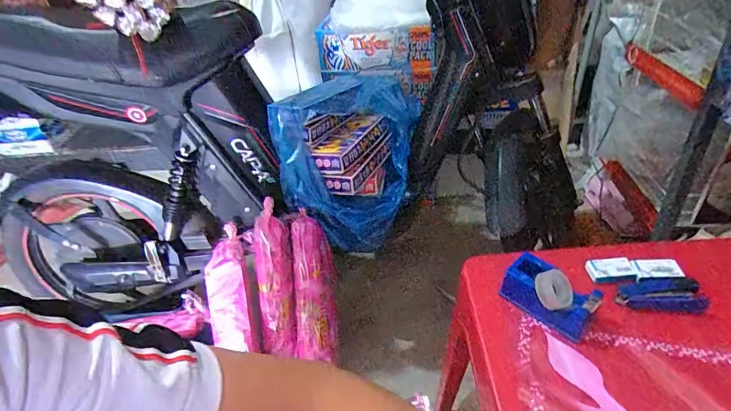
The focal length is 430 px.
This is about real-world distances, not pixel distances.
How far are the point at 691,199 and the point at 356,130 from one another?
2.735ft

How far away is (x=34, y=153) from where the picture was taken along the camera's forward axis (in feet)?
6.03

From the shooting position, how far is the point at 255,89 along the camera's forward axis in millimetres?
863

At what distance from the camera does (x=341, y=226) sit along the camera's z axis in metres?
0.92

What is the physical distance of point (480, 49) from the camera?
0.90 meters

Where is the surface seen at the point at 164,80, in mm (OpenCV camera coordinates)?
(-371, -230, 787)

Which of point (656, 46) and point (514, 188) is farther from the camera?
point (656, 46)

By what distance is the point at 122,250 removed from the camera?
3.441 feet

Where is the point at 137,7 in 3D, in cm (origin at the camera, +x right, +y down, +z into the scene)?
(-35.9, -31.2, 67.1)

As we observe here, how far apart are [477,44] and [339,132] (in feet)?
1.16

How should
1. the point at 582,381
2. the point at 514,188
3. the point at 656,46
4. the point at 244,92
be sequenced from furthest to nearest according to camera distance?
the point at 656,46
the point at 514,188
the point at 244,92
the point at 582,381

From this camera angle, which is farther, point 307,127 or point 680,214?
point 680,214

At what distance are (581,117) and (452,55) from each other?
2.965 ft

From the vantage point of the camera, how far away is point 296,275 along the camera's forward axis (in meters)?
0.94

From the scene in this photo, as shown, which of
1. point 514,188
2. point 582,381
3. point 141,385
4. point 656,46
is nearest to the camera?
point 141,385

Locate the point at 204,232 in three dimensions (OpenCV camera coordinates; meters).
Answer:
(-0.381, 0.065, 1.012)

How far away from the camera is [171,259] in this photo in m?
1.00

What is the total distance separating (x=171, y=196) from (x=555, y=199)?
0.91m

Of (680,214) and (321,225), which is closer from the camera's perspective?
(321,225)

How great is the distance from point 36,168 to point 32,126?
18.5 cm

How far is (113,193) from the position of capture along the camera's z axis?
99.3 centimetres

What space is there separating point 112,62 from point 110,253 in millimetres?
503

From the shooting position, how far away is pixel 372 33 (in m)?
1.27
